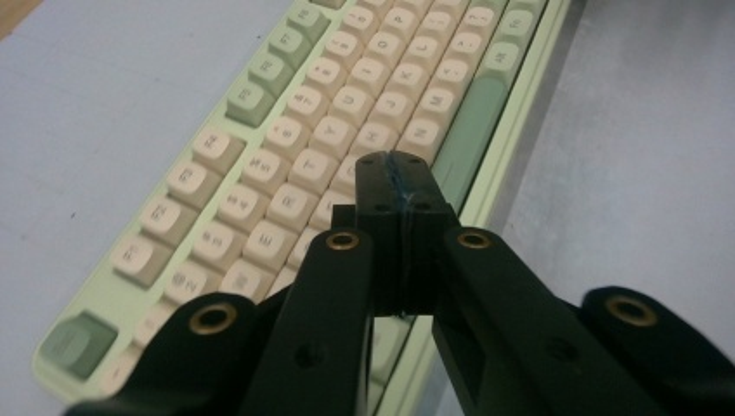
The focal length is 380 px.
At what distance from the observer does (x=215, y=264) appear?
0.15 metres

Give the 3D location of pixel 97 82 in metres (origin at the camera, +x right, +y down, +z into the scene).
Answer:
(-0.183, -0.086, 0.253)

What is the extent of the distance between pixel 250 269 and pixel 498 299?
0.357ft

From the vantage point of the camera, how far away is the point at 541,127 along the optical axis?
19.2 cm

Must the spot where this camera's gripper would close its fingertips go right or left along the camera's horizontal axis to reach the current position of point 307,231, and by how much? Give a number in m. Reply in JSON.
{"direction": "left", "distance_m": 0.029}

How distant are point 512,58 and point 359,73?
0.07 m

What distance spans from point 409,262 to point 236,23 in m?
0.24

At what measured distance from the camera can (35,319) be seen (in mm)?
185

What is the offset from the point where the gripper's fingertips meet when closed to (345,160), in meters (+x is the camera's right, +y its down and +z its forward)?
(-0.014, -0.016, 0.056)

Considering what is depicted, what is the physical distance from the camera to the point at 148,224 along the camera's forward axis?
15.3 cm

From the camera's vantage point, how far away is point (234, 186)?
0.523 feet

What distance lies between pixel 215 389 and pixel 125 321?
12.6 cm

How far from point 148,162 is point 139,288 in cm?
9.5

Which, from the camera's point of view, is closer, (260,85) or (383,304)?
(383,304)

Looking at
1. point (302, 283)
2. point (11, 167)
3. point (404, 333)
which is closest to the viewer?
point (302, 283)

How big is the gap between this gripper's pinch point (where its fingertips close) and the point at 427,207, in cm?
2.2

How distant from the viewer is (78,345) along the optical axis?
13.7cm

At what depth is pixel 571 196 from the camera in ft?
0.57

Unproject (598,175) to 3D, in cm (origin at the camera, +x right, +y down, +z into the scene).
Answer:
(10.9, -1.6, 17.7)

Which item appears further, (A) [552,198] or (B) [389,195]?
(A) [552,198]

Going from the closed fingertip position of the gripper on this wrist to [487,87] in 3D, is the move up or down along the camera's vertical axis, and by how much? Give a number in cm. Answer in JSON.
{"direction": "up", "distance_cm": 5.1}

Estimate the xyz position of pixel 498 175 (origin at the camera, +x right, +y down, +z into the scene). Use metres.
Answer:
(0.056, -0.014, 0.163)

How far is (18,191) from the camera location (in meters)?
0.22

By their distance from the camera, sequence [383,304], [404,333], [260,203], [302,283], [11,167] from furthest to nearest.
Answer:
[11,167]
[260,203]
[404,333]
[383,304]
[302,283]

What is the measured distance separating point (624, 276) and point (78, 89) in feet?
1.10

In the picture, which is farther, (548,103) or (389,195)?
(548,103)

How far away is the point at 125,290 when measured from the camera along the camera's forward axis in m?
0.15
